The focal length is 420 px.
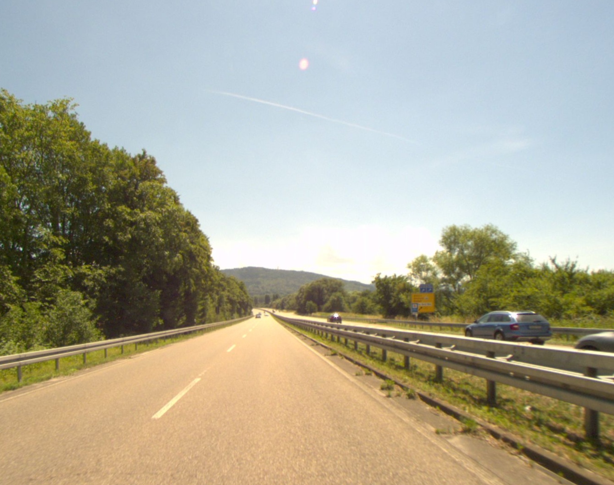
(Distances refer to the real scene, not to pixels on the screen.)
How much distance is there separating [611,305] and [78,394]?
2582cm

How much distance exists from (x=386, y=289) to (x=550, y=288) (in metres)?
41.9

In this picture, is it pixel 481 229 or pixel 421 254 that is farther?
pixel 421 254

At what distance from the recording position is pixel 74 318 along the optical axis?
63.9ft

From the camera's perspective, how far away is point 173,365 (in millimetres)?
13837

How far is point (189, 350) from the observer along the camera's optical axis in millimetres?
19889

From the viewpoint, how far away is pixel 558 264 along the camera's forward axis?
28.8 meters

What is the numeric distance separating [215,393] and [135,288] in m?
23.4

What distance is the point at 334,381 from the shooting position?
9773 millimetres

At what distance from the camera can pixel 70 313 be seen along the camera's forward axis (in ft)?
63.2

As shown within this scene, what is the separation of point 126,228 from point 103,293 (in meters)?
5.91

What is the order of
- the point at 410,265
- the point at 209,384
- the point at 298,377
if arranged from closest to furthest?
the point at 209,384
the point at 298,377
the point at 410,265

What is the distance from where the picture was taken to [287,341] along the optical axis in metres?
24.1

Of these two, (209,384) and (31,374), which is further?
(31,374)

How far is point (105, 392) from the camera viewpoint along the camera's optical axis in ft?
29.0

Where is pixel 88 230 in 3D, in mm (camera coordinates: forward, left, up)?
(31194, 16947, 1005)

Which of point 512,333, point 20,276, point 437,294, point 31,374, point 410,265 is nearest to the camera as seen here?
point 31,374

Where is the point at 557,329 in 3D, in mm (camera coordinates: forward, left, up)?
(15081, -8449, -3058)

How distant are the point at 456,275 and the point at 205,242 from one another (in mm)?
32271

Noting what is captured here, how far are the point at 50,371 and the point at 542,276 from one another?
35.3 metres

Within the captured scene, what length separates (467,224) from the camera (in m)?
52.9

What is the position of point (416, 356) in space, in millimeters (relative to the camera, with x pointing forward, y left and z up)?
(8741, -2245, -2398)

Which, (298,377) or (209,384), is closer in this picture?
(209,384)
